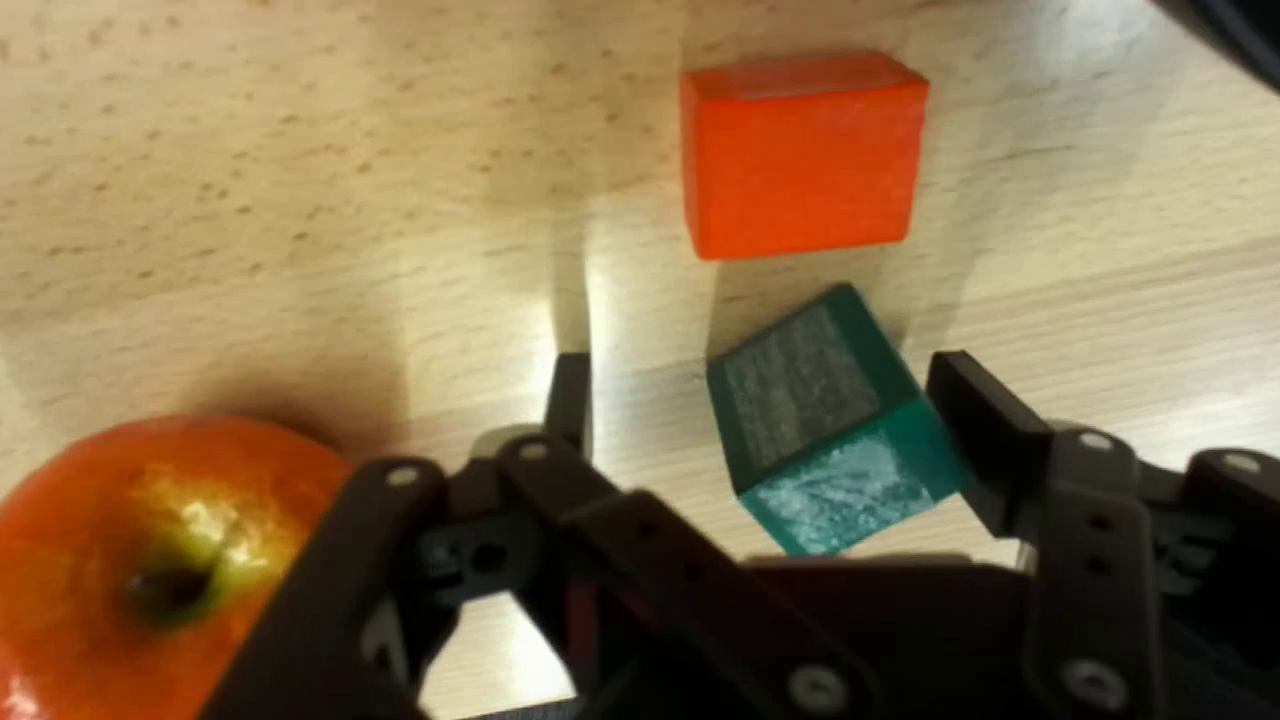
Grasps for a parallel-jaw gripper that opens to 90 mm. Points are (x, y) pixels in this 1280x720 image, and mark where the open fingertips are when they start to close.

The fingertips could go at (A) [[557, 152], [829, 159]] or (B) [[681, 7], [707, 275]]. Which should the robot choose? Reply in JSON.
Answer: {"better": "B", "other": "finger_hits_object"}

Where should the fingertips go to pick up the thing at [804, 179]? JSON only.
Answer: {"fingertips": [[588, 240], [1006, 52]]}

